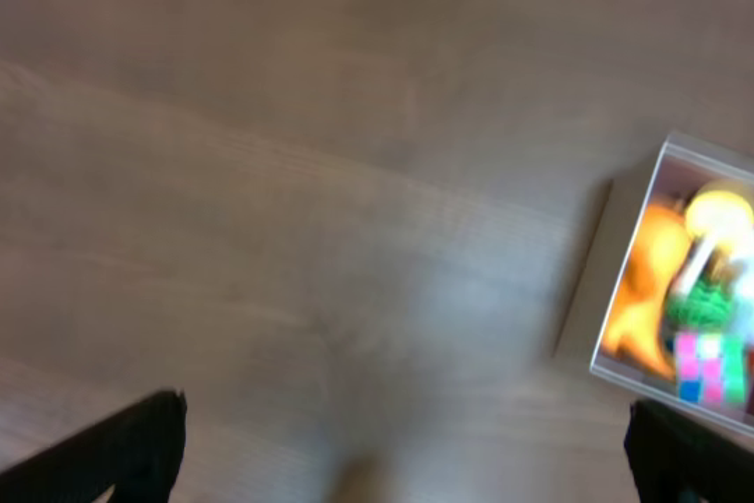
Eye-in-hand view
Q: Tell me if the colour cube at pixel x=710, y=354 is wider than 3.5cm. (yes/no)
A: yes
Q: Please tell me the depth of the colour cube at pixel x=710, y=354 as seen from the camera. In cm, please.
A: about 37.5cm
